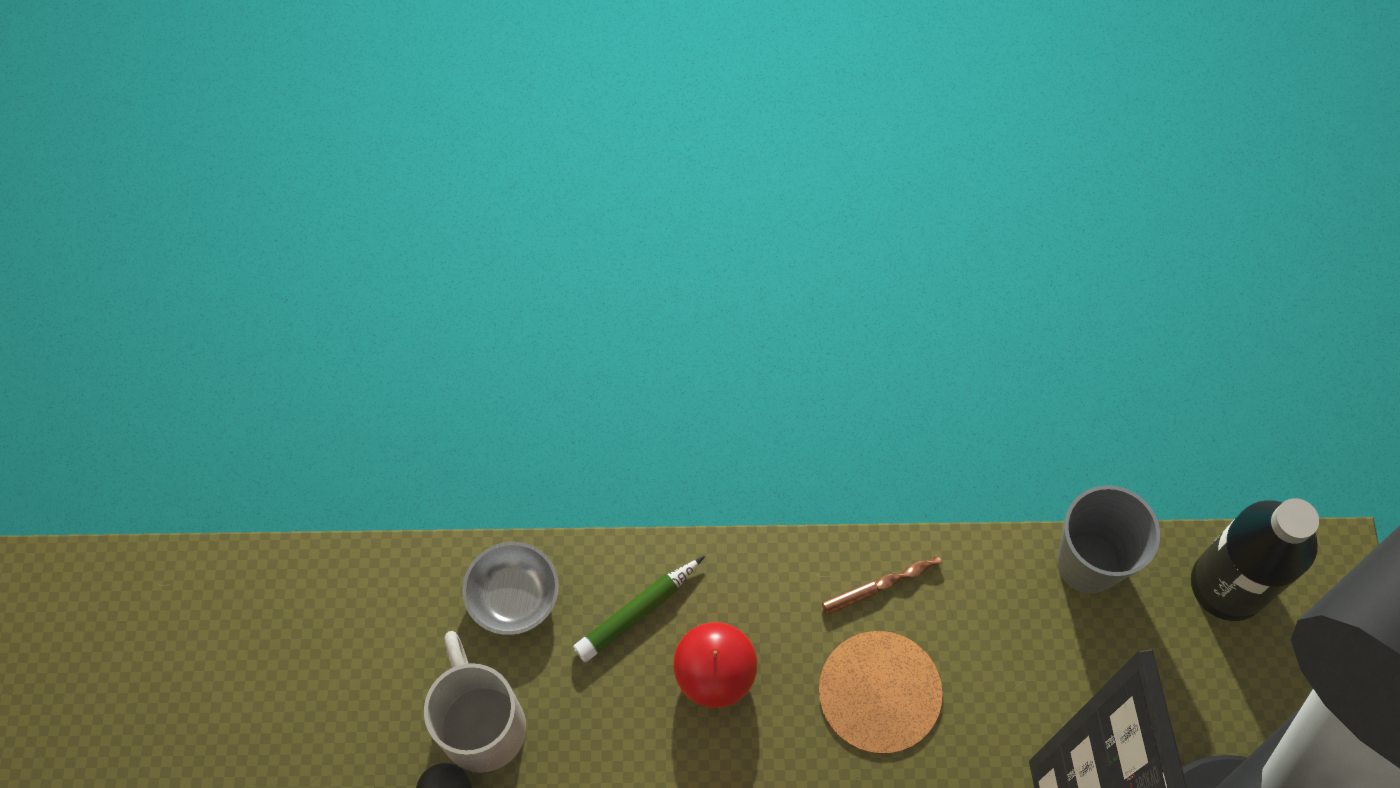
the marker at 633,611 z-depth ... 1.26 metres
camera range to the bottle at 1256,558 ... 1.16 metres
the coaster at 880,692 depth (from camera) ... 1.25 metres
